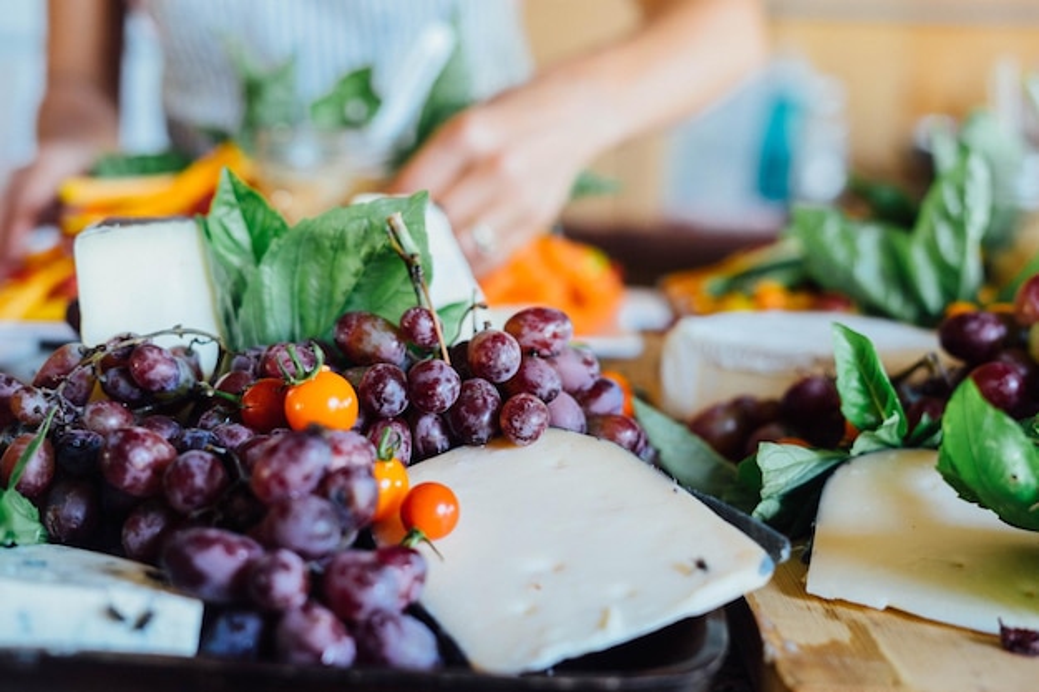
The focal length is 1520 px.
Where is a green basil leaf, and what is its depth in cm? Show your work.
Position in the image: (332, 272)
Endpoints: (239, 326), (424, 219)
Span in pixels = √((424 − 239)² + (326 − 219)²) = 214 px
True span ≈ 7.6 cm
Distance from the camera = focal length × true span / span in pixels = 1520 × 7.6 / 214 = 54.0 cm
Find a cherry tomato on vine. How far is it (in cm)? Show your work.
Position in the image: (322, 402)
Endpoints: (286, 405), (356, 399)
Span in pixels = √((356 − 286)² + (405 − 399)²) = 70 px
True span ≈ 2.1 cm
Distance from the camera = focal length × true span / span in pixels = 1520 × 2.1 / 70 = 45.6 cm
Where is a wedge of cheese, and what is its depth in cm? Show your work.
Position in the image: (571, 553)
Endpoints: (379, 536), (770, 560)
Span in pixels = √((770 − 379)² + (560 − 536)²) = 392 px
True span ≈ 11.6 cm
Distance from the camera = focal length × true span / span in pixels = 1520 × 11.6 / 392 = 45.0 cm
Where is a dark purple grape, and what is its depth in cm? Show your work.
Position in the image: (209, 563)
Endpoints: (163, 555), (248, 568)
Span in pixels = √((248 − 163)² + (568 − 555)²) = 86 px
True span ≈ 2.3 cm
Distance from the camera = focal length × true span / span in pixels = 1520 × 2.3 / 86 = 40.7 cm
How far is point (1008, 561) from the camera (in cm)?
48.3
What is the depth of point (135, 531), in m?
0.441
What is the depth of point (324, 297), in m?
0.541
